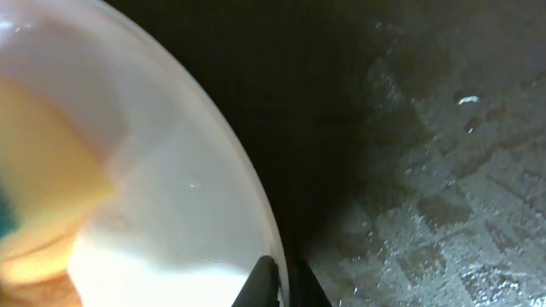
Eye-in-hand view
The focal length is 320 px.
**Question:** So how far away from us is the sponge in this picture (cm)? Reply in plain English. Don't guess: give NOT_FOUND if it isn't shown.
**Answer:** Around 11.2 centimeters.

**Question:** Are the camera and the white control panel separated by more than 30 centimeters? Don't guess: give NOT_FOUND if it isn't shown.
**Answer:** NOT_FOUND

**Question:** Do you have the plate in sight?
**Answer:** Yep.

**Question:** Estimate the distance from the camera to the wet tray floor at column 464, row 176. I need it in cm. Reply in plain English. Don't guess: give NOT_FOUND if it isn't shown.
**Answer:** Looks like 8.8 centimeters.

